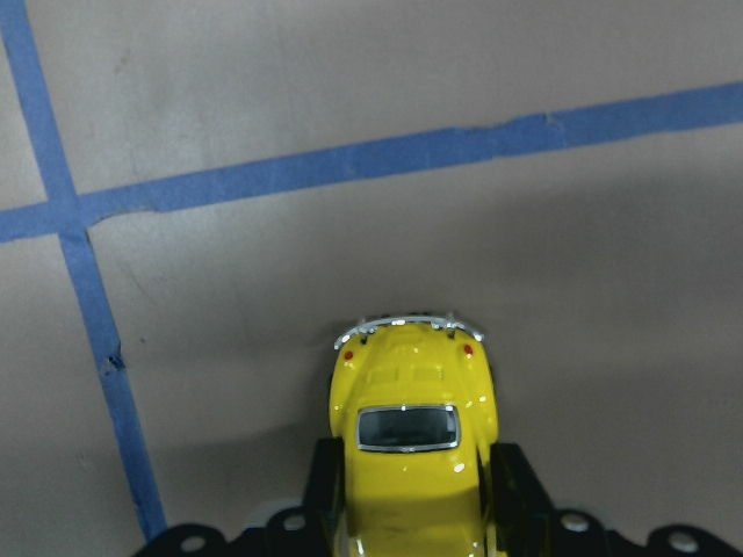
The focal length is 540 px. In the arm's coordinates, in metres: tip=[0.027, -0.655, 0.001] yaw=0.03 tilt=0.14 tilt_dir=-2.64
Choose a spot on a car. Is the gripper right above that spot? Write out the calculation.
Car: at (413, 414)
Spot straight below the gripper: (417, 459)
Error right in the picture ≈ 0.001 m
Error up in the picture ≈ 0.029 m
Picture right, in the arm's axes = (cos(yaw), sin(yaw)) = (cos(0.03), sin(0.03)) = (1.000, 0.030)
Picture up, in the arm's axes = (-sin(yaw), cos(yaw)) = (-0.030, 1.000)
Move = error right × picture right + error up × picture up = 0.001 × (1.000, 0.030) + 0.029 × (-0.030, 1.000) = (0.000, 0.029) m
New position = tip + move = (0.027, -0.655) + (0.000, 0.029) = (0.027, -0.626) m
Length of the move = √(0.000² + 0.029²) = 0.029 m
Lined up (within 0.02 m)? 0.029 ≥ 0.02, so no
